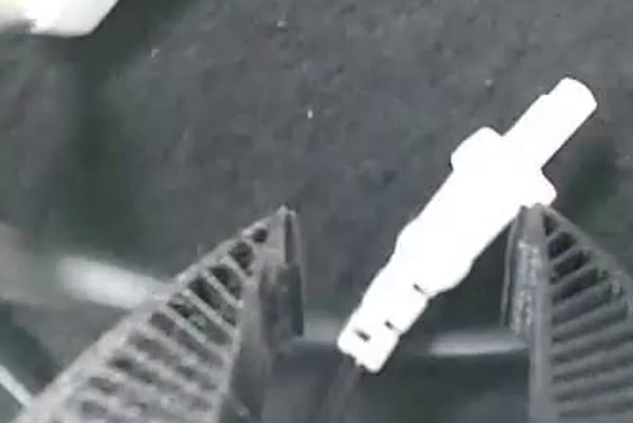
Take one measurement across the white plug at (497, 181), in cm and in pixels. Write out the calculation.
Actual size ≈ 5.5 cm
Opposite edges: (339, 336), (589, 92)
Apparent size = sqrt((589 - 339)^2 + (336 - 92)^2) = 349 px
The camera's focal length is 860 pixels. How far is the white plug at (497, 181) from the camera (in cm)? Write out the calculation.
Distance = focal length * actual size / apparent size = 860 * 5.5 / 349 = 13.6 cm
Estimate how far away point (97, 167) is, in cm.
17.0
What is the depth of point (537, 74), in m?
0.147
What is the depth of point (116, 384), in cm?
9.4
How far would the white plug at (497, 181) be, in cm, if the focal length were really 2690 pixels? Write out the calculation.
Distance = focal length * actual size / apparent size = 2690 * 5.5 / 349 = 42.4 cm
